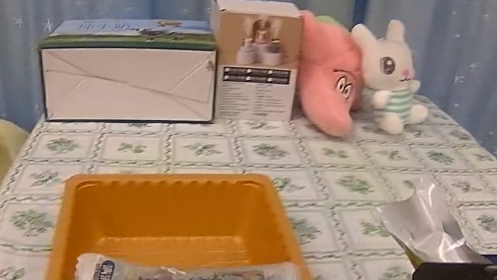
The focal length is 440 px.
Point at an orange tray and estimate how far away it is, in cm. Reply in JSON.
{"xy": [174, 220], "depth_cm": 46.8}
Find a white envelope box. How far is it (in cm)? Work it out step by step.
Pixel: (102, 69)
Edge pixels: (41, 69), (215, 71)
Size in the image = sqrt((215 - 41)^2 + (71 - 69)^2) = 174 px
Real size: about 26.9 cm
Distance = focal length * real size / size in the image = 440 * 26.9 / 174 = 68.0 cm
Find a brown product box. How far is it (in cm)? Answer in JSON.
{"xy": [256, 34], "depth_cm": 64.7}
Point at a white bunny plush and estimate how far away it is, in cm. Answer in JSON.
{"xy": [386, 61], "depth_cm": 65.7}
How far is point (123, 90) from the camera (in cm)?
66.4
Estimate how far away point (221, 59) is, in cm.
66.7
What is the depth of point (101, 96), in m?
0.667
